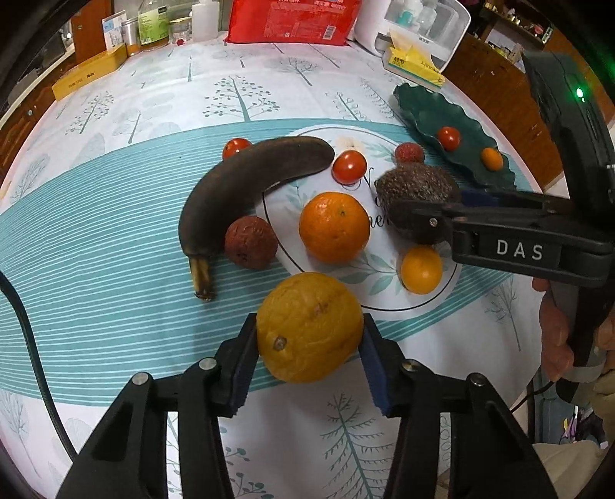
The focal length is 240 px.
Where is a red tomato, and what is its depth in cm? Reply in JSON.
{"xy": [351, 163], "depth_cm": 17.0}
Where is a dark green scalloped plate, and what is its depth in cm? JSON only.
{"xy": [426, 108], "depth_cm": 29.5}
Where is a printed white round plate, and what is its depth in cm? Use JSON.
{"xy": [370, 276], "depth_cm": 16.1}
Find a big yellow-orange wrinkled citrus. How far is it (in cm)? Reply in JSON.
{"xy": [310, 319], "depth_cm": 9.0}
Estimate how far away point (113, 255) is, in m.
0.127
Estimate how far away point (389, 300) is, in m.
0.156
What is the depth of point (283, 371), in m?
0.094
